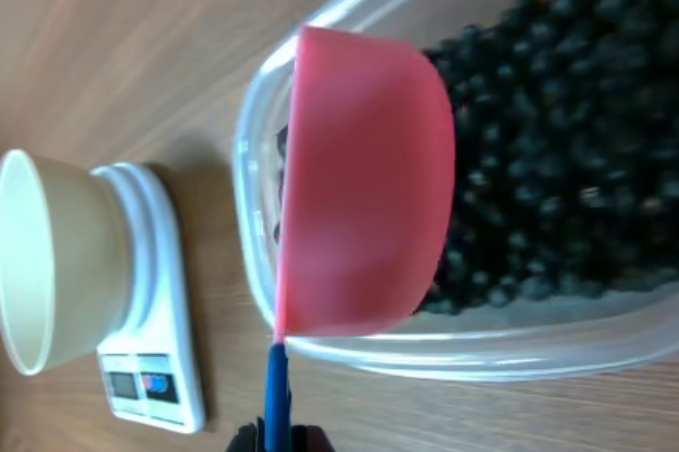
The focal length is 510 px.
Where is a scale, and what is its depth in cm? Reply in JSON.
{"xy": [148, 351], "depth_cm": 39.9}
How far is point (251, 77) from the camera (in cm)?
31.2
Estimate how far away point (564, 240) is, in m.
0.15
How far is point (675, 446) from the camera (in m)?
0.16
